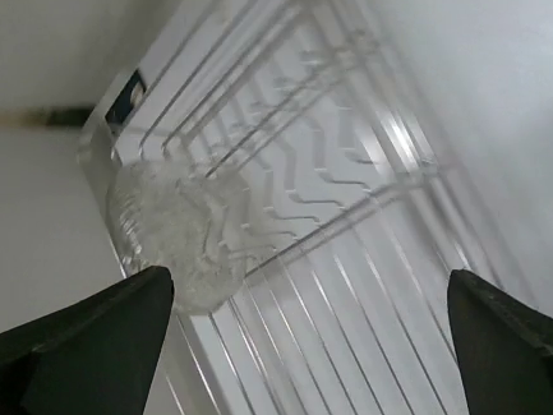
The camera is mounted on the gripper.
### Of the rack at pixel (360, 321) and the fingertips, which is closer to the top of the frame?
The fingertips are nearer the top of the frame than the rack at pixel (360, 321).

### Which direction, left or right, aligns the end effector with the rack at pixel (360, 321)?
That's right.

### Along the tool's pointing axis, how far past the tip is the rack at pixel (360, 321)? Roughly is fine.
Still 13 cm.

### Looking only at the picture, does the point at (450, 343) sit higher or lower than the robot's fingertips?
In the picture, the point at (450, 343) appears lower than the robot's fingertips.

